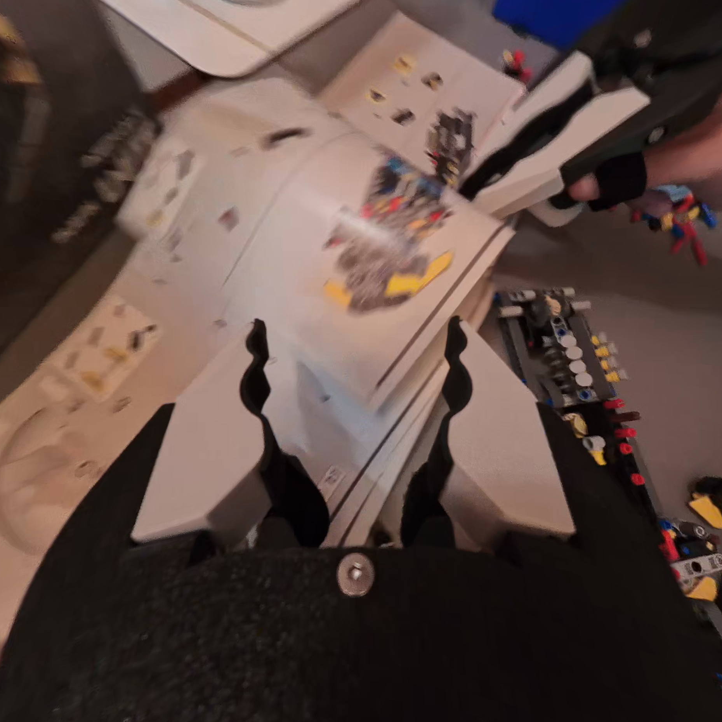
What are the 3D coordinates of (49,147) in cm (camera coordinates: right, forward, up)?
(-15.4, 15.2, 10.6)

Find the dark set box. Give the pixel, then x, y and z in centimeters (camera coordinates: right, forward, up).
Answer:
[36,145], at (-15.5, 14.7, 10.3)

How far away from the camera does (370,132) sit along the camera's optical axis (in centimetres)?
25.5

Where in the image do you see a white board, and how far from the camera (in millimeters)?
(238,20), 265 millimeters

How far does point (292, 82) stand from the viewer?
26.0cm

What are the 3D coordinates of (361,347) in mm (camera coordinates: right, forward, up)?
(0, 175, 8)

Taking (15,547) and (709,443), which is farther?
(709,443)

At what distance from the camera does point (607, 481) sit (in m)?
0.069

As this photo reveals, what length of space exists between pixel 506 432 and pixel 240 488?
0.065 metres

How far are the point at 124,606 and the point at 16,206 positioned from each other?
0.201 meters

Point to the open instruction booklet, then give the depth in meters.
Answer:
(310, 246), 0.176 meters

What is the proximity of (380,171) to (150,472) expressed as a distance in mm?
178

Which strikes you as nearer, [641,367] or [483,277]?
[483,277]

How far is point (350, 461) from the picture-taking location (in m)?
0.180

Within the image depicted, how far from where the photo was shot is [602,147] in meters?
0.150

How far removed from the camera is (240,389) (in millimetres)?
94

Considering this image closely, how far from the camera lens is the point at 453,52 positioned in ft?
0.970

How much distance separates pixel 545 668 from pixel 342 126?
24.0cm

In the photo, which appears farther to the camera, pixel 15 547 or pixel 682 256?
pixel 682 256

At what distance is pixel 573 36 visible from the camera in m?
0.310
